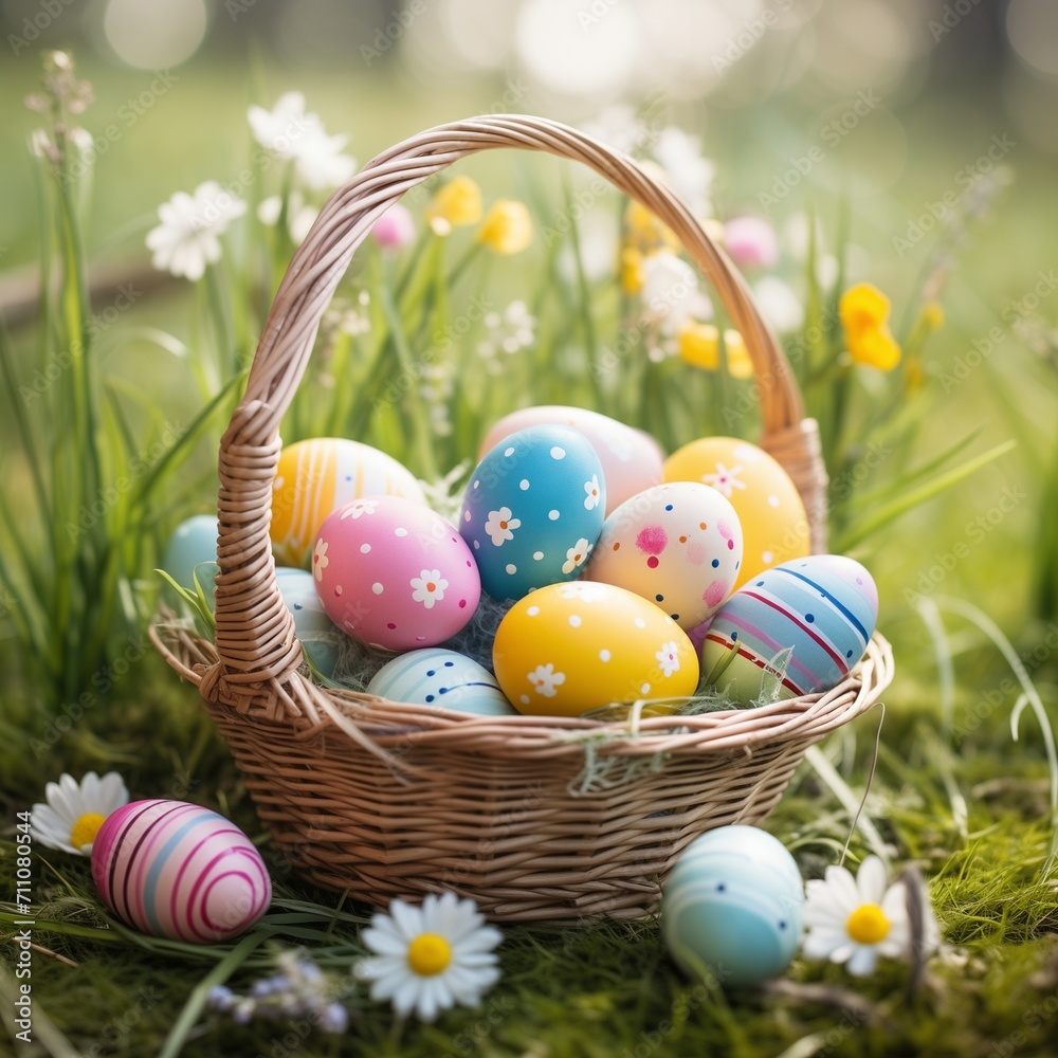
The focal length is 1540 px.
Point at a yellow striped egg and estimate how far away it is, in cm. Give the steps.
Pixel: (328, 489)
Edges: (269, 528), (388, 455)
Apparent size = sqrt((388 - 269)^2 + (528 - 455)^2) = 140 px
Actual size: about 4.4 cm
Distance from the camera = focal length * actual size / apparent size = 1540 * 4.4 / 140 = 48.4 cm
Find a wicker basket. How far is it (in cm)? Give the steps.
Pixel: (450, 763)
Edges: (393, 147), (526, 915)
Apparent size = sqrt((526 - 393)^2 + (915 - 147)^2) = 779 px
Actual size: about 21.3 cm
Distance from the camera = focal length * actual size / apparent size = 1540 * 21.3 / 779 = 42.1 cm
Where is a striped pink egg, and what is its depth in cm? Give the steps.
Pixel: (179, 871)
Edges: (96, 841), (270, 903)
Apparent size = sqrt((270 - 96)^2 + (903 - 841)^2) = 185 px
Actual size: about 5.1 cm
Distance from the camera = focal length * actual size / apparent size = 1540 * 5.1 / 185 = 42.5 cm
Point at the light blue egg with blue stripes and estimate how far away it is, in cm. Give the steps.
Pixel: (790, 628)
Edges: (704, 681), (873, 582)
Apparent size = sqrt((873 - 704)^2 + (681 - 582)^2) = 196 px
Actual size: about 5.7 cm
Distance from the camera = focal length * actual size / apparent size = 1540 * 5.7 / 196 = 44.8 cm
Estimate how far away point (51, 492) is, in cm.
53.9
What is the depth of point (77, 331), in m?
0.517
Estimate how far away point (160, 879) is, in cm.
41.7
